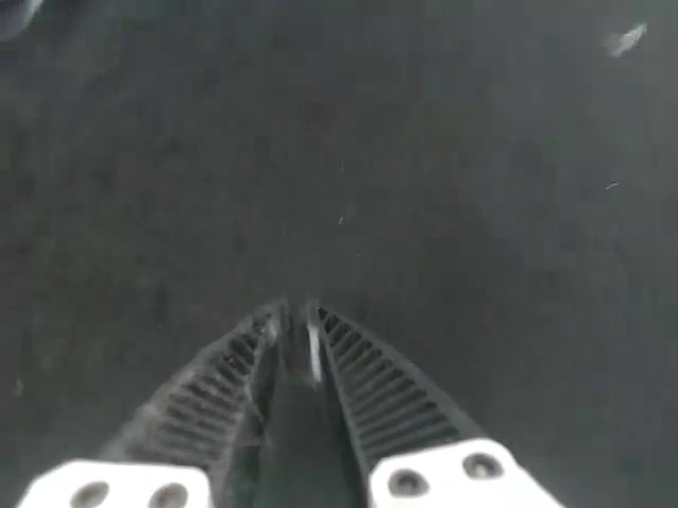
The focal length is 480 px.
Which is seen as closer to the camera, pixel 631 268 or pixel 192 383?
pixel 192 383

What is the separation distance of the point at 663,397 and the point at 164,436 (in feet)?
0.73

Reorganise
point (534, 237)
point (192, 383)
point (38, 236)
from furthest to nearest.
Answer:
point (534, 237)
point (38, 236)
point (192, 383)

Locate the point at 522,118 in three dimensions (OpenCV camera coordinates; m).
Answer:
(0.087, -0.061, 0.222)

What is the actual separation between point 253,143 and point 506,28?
0.14m

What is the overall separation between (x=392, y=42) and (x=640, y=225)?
147 millimetres

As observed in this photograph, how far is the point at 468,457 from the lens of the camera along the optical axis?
8.1 centimetres

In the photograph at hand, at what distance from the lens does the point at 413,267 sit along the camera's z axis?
0.18 meters

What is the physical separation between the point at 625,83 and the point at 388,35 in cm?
13.4

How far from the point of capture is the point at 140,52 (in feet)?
0.56

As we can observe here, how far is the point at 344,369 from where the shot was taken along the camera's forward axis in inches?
4.26

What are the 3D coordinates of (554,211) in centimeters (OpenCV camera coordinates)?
(10.0, -1.7, 21.7)

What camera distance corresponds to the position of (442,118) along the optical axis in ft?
0.68

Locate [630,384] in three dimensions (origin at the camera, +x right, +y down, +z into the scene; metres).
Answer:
(0.130, 0.059, 0.210)

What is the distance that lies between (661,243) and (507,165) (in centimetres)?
9.1

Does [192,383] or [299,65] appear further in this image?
[299,65]

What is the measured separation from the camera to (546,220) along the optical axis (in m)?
0.21

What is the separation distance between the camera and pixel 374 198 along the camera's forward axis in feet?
0.62

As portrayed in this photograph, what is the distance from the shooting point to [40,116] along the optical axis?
158mm

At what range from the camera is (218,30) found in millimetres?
183

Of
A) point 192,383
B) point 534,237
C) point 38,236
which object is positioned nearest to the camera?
point 192,383

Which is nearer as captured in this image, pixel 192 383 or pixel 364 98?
pixel 192 383

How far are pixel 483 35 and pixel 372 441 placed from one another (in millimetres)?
202
